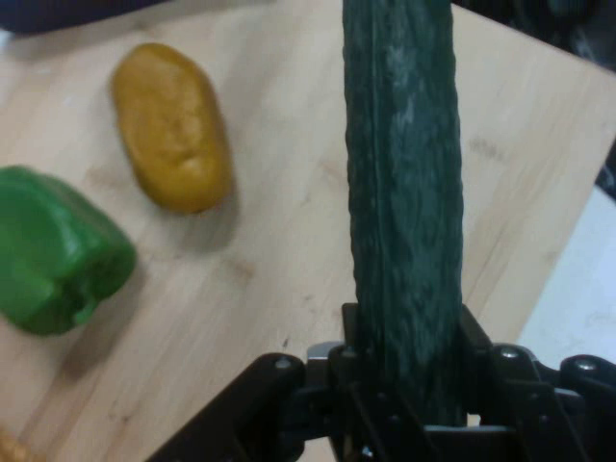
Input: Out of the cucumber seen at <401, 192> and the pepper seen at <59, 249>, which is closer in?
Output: The cucumber
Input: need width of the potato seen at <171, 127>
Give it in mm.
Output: 54 mm
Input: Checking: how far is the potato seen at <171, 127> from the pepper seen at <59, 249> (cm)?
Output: 8.0 cm
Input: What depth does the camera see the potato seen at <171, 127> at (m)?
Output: 0.291 m
